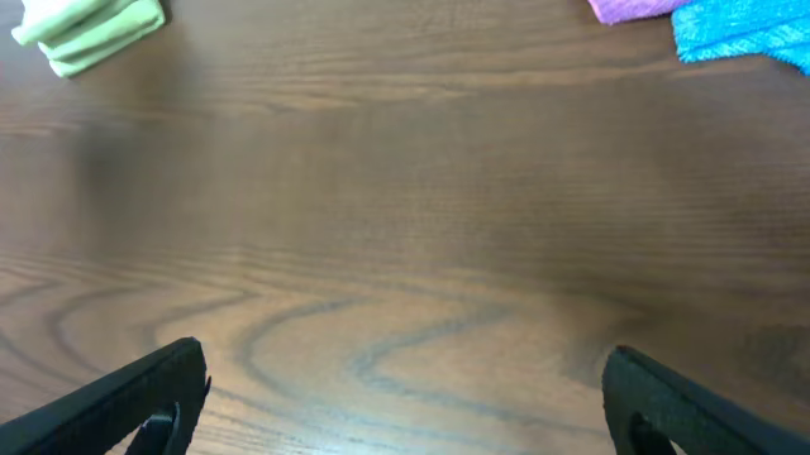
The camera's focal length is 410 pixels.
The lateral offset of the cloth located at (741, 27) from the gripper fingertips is 22.8 cm to the right.
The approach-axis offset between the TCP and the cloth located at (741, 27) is 23.6 cm.
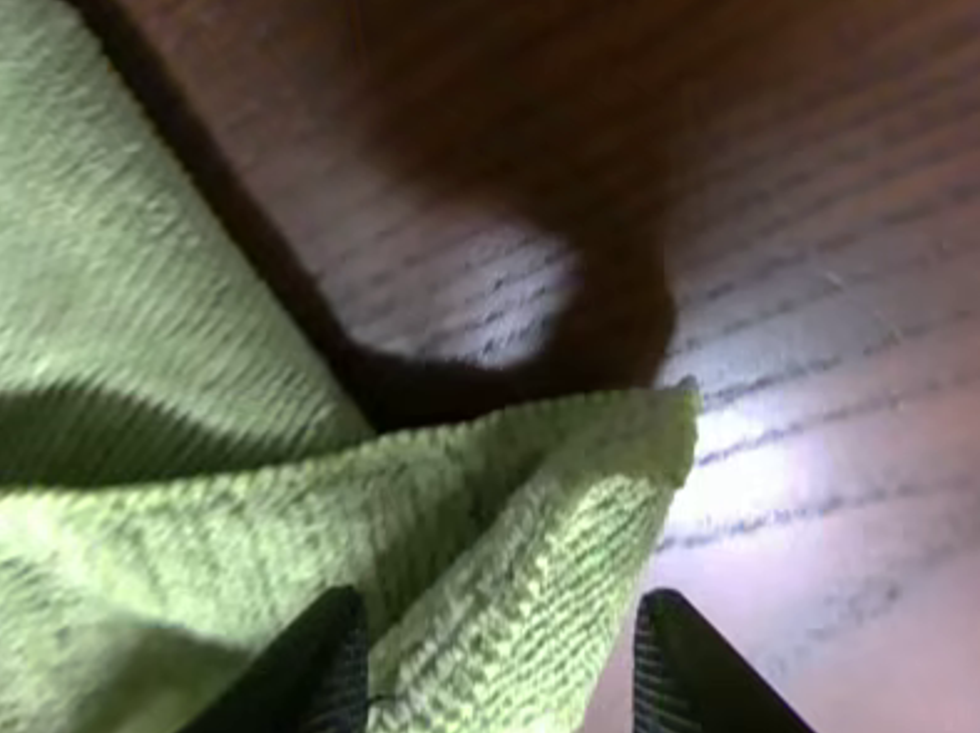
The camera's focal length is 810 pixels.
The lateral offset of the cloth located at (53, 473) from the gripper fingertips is 6.4 cm to the left.
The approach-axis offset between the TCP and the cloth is 2.6 cm.
